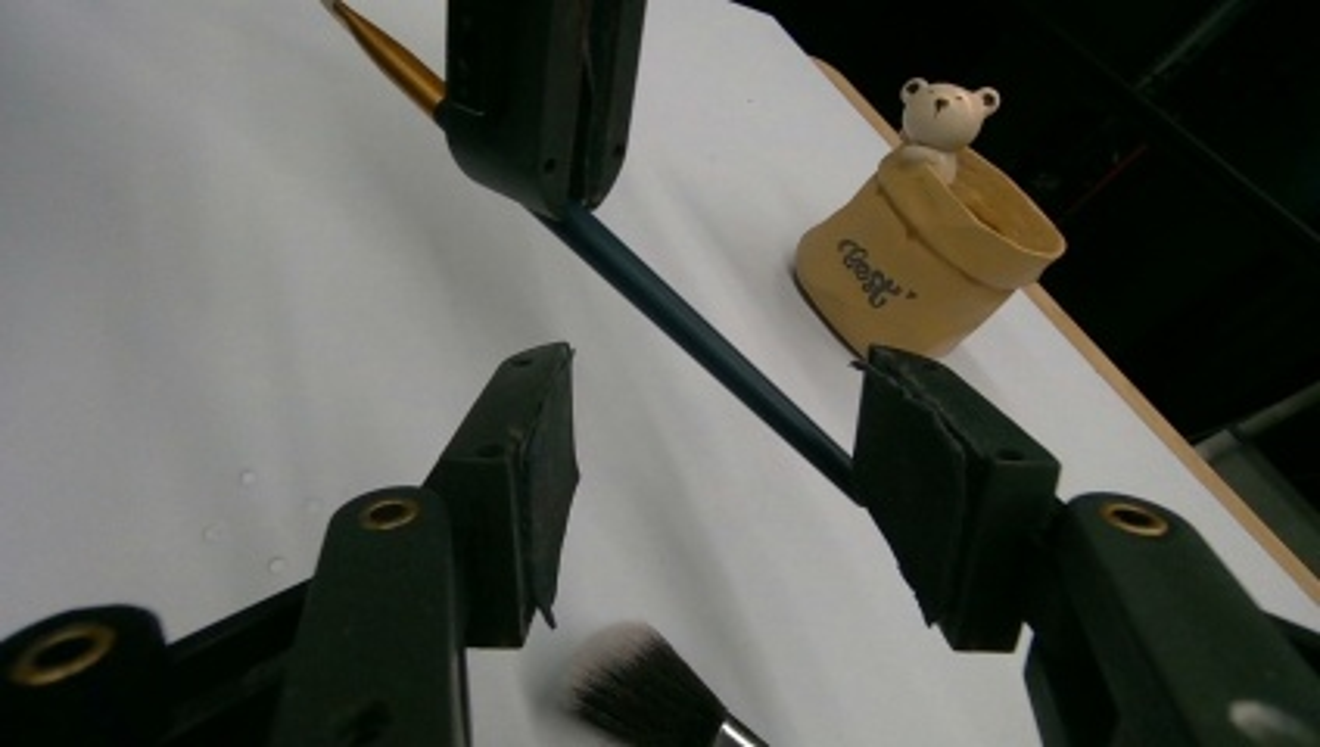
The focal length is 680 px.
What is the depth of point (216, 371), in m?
0.162
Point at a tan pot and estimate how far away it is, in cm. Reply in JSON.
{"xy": [929, 250], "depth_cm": 25.7}
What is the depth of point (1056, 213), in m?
1.835
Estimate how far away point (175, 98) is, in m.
0.213
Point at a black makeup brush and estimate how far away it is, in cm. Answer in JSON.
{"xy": [639, 692], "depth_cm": 14.2}
